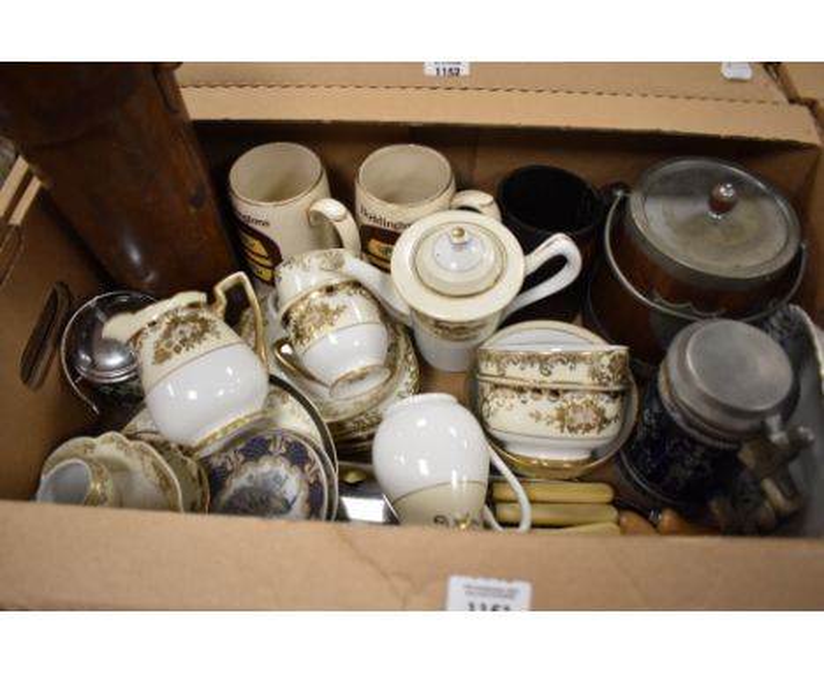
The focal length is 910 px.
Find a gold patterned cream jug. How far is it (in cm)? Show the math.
Location: (196, 363)
Endpoints: (169, 298), (220, 430)
Apparent span = sqrt((220 - 169)^2 + (430 - 298)^2) = 142 px
Physical span: about 10.0 cm
Distance = focal length * physical span / apparent span = 910 * 10.0 / 142 = 64.1 cm
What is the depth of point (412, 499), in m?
0.64
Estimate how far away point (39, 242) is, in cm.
68.7
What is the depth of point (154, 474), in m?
0.65
